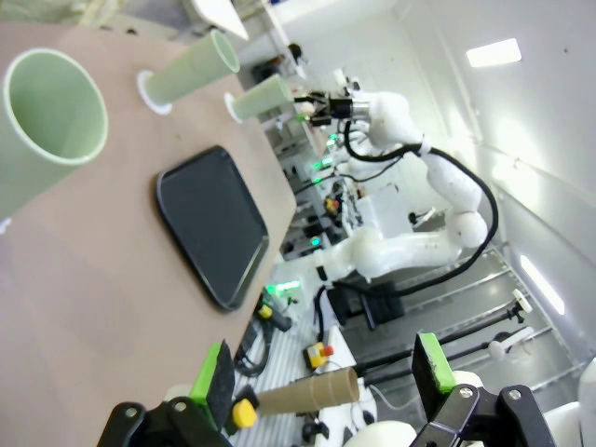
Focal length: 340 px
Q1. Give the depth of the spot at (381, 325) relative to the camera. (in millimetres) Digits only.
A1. 3666

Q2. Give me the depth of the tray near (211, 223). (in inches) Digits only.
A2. 24.2

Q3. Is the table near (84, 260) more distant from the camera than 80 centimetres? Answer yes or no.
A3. no

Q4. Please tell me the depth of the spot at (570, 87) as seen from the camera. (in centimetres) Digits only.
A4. 146.3

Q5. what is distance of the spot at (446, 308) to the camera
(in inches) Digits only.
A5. 135.0

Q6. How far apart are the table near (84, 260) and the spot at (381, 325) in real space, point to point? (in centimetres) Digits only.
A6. 370.1

